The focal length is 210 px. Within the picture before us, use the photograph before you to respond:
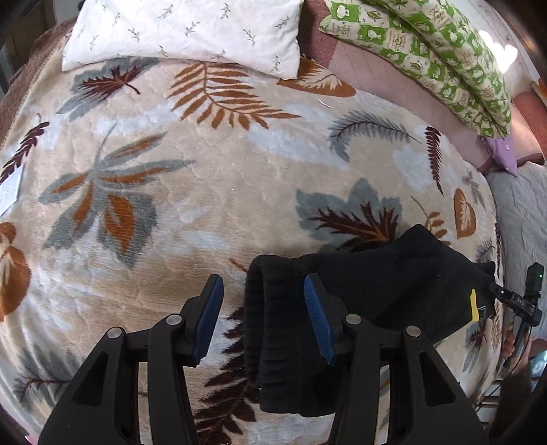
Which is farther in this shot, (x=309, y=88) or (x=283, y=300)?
(x=309, y=88)

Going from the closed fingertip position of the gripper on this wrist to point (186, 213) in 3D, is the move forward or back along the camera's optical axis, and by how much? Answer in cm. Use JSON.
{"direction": "forward", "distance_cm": 3.0}

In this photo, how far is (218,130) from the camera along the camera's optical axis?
19.9 cm

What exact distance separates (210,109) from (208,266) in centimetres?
17.3

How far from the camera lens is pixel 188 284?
0.140 metres

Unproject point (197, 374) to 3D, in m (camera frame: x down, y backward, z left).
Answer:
(0.109, -0.119, 0.048)

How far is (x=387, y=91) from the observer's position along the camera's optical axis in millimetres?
322

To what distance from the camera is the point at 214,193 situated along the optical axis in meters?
0.173

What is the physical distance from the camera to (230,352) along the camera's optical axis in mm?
132

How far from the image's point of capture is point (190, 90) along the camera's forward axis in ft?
0.693

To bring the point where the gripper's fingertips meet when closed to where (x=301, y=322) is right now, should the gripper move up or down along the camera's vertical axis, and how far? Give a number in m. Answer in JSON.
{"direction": "down", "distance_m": 0.030}

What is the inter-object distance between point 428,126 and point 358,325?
520mm

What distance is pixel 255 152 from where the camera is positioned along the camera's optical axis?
7.90 inches

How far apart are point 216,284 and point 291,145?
0.562 ft

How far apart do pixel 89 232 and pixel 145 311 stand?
8.3 centimetres

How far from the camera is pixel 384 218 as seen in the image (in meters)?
0.217

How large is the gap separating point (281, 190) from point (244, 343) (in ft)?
0.443

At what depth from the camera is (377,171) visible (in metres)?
0.242

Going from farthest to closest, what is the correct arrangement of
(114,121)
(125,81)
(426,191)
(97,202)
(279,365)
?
(426,191)
(125,81)
(114,121)
(97,202)
(279,365)

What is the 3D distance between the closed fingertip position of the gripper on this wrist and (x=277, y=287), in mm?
12

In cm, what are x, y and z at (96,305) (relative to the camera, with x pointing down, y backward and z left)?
(6.2, -11.4, 12.8)

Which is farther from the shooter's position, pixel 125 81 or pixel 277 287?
pixel 125 81

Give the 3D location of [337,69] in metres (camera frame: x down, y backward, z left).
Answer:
(-0.301, -0.309, -0.144)

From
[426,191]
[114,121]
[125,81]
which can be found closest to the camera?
[114,121]

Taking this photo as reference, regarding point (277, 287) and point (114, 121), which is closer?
point (277, 287)

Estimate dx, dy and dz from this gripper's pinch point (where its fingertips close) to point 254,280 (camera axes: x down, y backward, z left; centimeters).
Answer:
(0.6, -1.8, 0.6)

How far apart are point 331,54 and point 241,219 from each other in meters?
0.363
